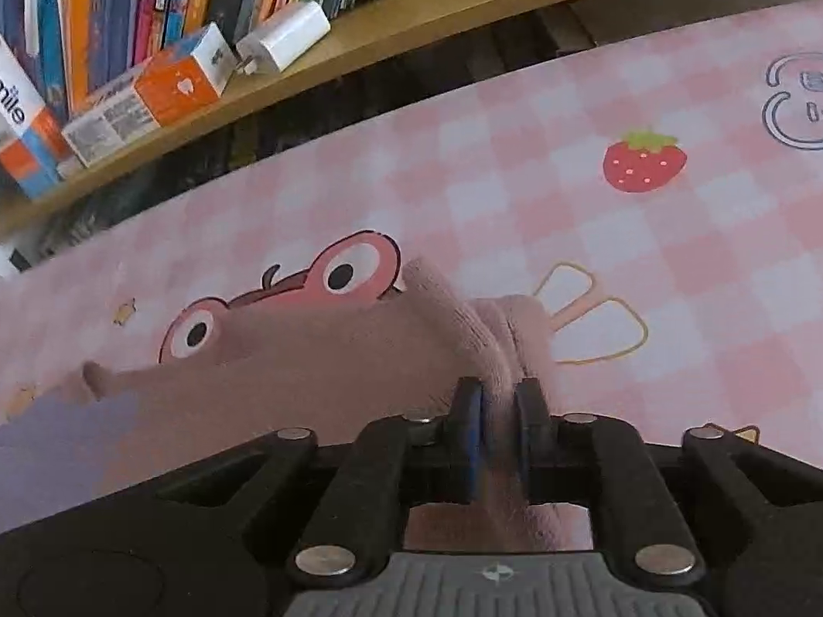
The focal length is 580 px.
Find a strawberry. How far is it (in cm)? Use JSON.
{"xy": [644, 161], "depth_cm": 25.0}
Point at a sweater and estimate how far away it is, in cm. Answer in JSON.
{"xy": [297, 381], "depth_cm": 18.0}
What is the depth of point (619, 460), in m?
0.080
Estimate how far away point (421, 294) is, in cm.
17.5
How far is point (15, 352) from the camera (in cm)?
32.1
